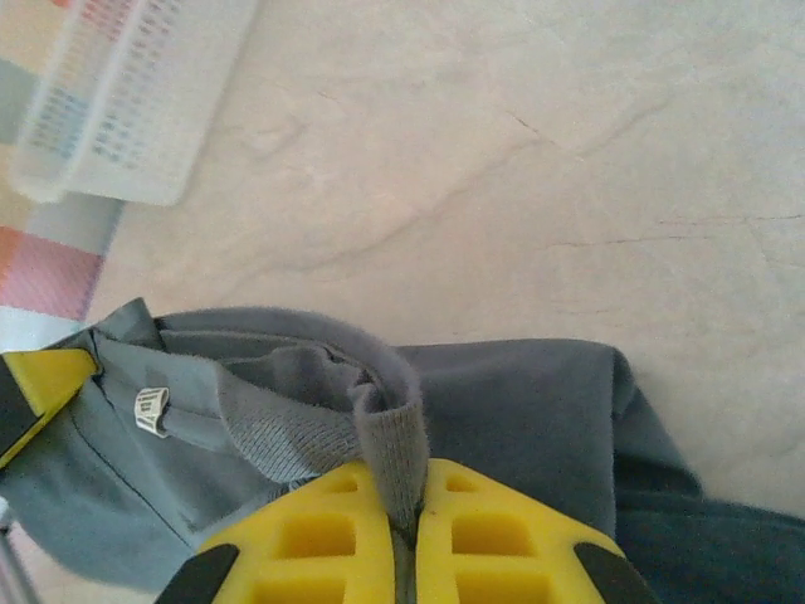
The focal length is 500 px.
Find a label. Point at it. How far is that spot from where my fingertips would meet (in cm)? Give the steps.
Where the fingertips would meet: at (404, 490), depth ≈ 9.3 cm
Label: at (151, 409), depth ≈ 18.8 cm
Ahead = object depth − fingertip depth = 18.8 − 9.3 = 9.5 cm
Right of the fingertips ≈ -9.5 cm
Down from the fingertips ≈ 0.5 cm
Distance = √(ahead² + right² + down²) = √(9.5² + (-9.5)² + 0.5²) = 13.4 cm
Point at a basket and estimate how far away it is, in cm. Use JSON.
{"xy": [132, 95], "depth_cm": 40.1}
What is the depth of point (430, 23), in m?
0.32
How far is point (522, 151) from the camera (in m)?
0.25
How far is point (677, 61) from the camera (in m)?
0.21
